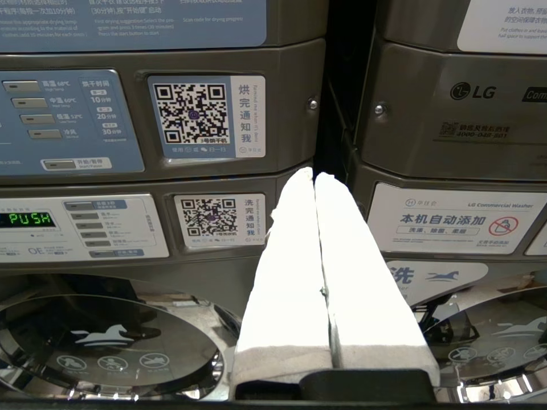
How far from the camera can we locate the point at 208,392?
0.761 meters

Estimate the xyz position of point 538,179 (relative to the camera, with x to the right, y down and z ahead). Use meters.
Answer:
(0.278, -0.027, 0.384)

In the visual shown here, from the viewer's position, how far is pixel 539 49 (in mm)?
293

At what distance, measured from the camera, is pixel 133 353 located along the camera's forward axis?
65.3cm

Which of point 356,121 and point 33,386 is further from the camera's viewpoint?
point 33,386

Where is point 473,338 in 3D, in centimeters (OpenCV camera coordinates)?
(35.8, 23.9, 65.4)

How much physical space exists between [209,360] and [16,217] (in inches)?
16.62

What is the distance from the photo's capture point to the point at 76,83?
30.5 cm

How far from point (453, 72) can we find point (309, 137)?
141 mm

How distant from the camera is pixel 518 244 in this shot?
455mm

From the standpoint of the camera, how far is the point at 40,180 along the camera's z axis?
370 mm

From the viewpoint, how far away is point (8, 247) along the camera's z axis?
438 mm

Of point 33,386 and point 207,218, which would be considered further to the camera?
point 33,386

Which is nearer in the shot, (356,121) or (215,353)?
(356,121)

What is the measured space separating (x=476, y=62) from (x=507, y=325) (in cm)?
52.0

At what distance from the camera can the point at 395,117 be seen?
352 millimetres

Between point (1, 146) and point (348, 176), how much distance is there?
35.2cm

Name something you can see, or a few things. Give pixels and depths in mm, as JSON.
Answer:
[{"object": "control panels", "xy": [29, 119], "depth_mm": 324}]
